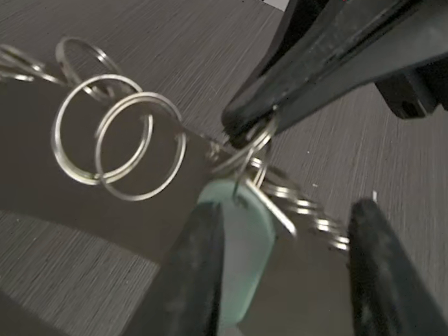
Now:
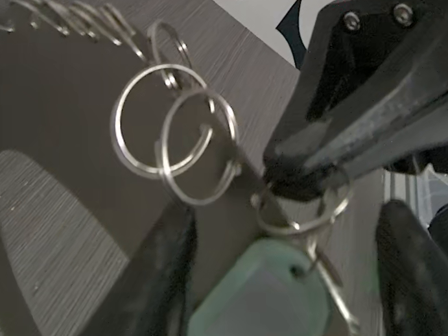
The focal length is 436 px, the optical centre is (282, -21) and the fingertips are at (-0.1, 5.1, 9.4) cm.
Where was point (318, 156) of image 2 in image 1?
[254, 104]
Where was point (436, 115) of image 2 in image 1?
[375, 48]
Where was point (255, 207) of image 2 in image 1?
[211, 161]
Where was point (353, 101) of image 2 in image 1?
[292, 52]
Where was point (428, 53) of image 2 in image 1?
out of view
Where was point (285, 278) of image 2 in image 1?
[234, 209]
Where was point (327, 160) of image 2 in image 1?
[264, 107]
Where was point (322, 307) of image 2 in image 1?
[266, 225]
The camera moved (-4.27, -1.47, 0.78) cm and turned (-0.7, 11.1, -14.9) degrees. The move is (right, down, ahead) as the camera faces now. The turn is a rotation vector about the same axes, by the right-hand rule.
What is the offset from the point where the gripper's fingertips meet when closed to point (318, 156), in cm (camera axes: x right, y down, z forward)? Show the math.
Same point in image 1: (254, 104)
Lens distortion: small
Without the rotation = (254, 104) rotated by (0.7, -11.1, 14.9) degrees = (136, 80)
Parallax in x = 136 - 318 = -182 px
Pixels from centre = 136 - 282 = -146 px
Depth = (focal length × move right - pixels from centre × move ahead) / parallax = (436 × (-4.27) - (-146) × 0.78) / (-182) = (-1861.72 - (-113.88)) / (-182) = -1747.84 / (-182) = 9.6 cm
Right of the camera ≈ 0.8 cm
Down from the camera ≈ 3.7 cm
Offset = (right, down, depth) - fingertips = (0.8, 3.7, 9.6) - (-0.1, 5.1, 9.4) = (0.9, -1.4, 0.2) cm
Would closing now pinch that exact spot? maybe
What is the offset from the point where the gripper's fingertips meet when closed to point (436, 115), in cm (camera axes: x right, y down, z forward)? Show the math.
Same point in image 1: (375, 48)
Lens distortion: small
Without the rotation = (375, 48) rotated by (0.7, -11.1, 14.9) degrees = (270, 52)
Parallax in x = 270 - 436 = -166 px
Pixels from centre = 270 - 282 = -12 px
Depth = (focal length × move right - pixels from centre × move ahead) / parallax = (436 × (-4.27) - (-12) × 0.78) / (-166) = (-1861.72 - (-9.36)) / (-166) = -1852.36 / (-166) = 11.2 cm
Right of the camera ≈ 3.9 cm
Down from the camera ≈ 3.3 cm
Offset = (right, down, depth) - fingertips = (3.9, 3.3, 11.2) - (-0.1, 5.1, 9.4) = (4.0, -1.8, 1.8) cm
Would closing now pinch that exact spot? no
